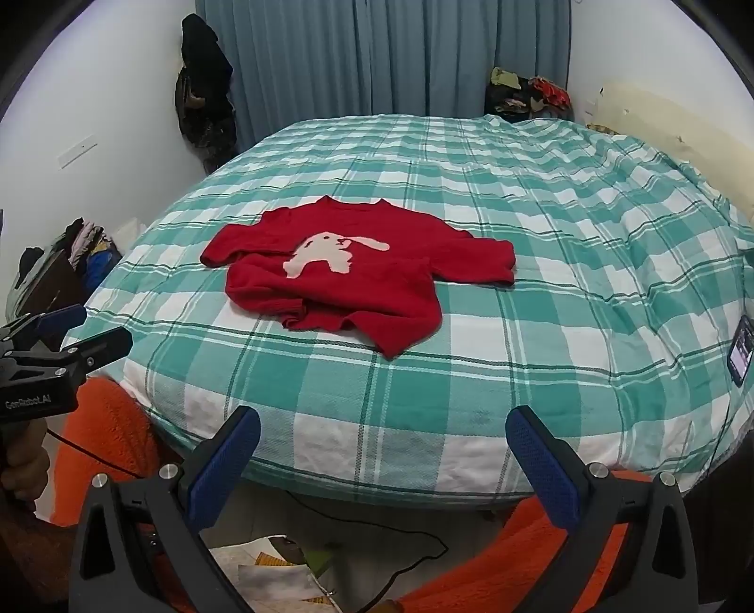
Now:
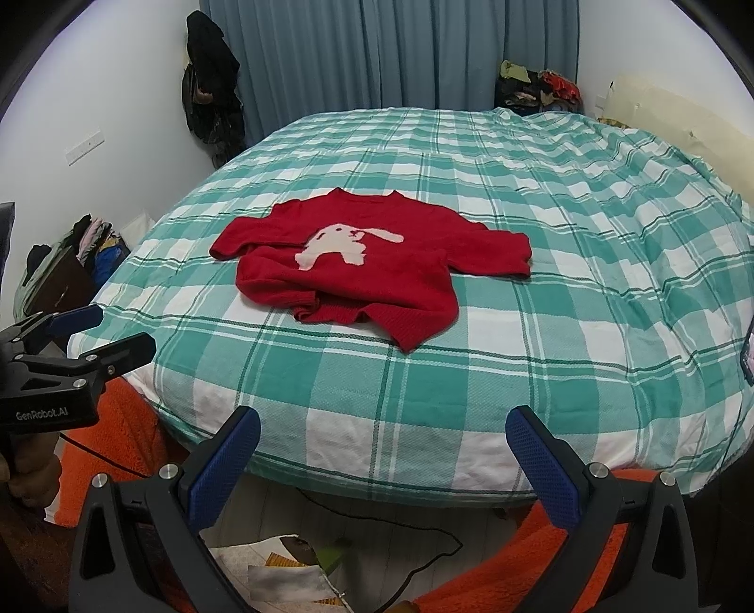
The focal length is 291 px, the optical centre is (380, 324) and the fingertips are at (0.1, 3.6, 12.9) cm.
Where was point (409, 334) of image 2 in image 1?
[393, 340]
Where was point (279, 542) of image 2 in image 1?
[268, 543]
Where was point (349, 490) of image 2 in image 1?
[336, 492]
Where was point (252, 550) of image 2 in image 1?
[243, 550]
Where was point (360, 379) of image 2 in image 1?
[345, 384]
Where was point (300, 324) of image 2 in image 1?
[287, 331]
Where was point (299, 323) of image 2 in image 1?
[286, 330]
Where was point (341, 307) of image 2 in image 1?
[328, 314]
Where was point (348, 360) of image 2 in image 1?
[333, 367]
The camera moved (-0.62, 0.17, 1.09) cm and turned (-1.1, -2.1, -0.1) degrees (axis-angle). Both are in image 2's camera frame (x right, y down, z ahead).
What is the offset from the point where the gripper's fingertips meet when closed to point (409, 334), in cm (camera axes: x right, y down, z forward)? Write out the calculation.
Match in image 1: (393, 340)
Lens distortion: small
Corrected for the turn = (393, 340) rotated by (1.1, 2.1, 0.1) degrees = (404, 334)
Parallax in x = 404 − 409 = -5 px, too small to triangulate
Depth by eye ≈ 34.0 cm
Right of the camera = (x − centre x) × depth / focal length = (409 − 380) × 34.0 / 291 = 3.4 cm
Down from the camera = (y − centre y) × depth / focal length = (334 − 324) × 34.0 / 291 = 1.2 cm
Offset = (right, down, depth) − fingertips = (3.4, 1.2, 34.0) − (0.1, 3.6, 12.9) = (3.3, -2.4, 21.1) cm
Between the fingers? no
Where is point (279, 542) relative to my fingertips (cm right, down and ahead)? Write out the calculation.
Match in image 1: (268, 543)
Lens distortion: too large to triangulate
Depth by eye ≈ 20.6 cm
Right of the camera ≈ -9.6 cm
Down from the camera ≈ 20.7 cm
Offset = (right, down, depth) − fingertips = (-9.6, 20.7, 20.6) − (0.1, 3.6, 12.9) = (-9.7, 17.1, 7.7) cm
Between the fingers? no
